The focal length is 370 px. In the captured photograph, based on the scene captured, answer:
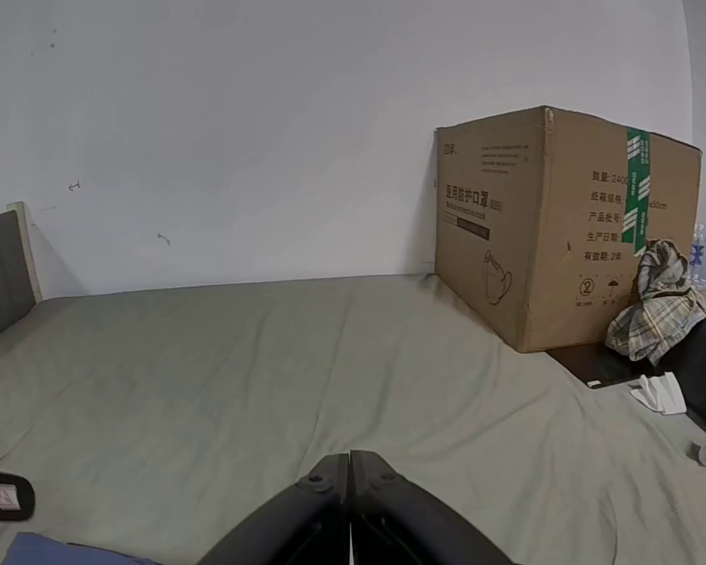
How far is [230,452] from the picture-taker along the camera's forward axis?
1.497ft

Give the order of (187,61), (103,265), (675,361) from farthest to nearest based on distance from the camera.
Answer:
(103,265)
(187,61)
(675,361)

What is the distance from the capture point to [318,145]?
111.3cm

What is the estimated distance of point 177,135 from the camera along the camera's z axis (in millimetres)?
1040

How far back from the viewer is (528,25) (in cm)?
103.1

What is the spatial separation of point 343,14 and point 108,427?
1246 millimetres

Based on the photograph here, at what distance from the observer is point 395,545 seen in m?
0.067

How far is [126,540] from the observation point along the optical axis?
0.971 ft

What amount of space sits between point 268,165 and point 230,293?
416 mm

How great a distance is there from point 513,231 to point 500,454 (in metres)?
0.471

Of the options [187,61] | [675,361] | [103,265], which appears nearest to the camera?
[675,361]

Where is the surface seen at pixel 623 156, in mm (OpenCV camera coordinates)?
(558, -266, 606)

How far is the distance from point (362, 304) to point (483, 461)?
59.0 centimetres

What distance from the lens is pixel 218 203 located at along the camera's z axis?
1.123 meters

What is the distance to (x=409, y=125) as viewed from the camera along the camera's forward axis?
112.6 centimetres

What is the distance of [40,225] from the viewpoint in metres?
1.034

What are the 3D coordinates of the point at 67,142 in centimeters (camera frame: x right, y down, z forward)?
(-98.1, -49.1, 97.4)

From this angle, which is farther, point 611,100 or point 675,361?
point 611,100

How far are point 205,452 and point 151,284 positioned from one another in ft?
2.958

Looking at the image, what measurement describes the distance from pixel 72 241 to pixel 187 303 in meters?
0.564

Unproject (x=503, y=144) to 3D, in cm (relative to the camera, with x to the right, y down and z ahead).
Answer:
(33.0, -30.6, 73.6)

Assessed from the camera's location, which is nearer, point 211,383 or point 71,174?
point 211,383
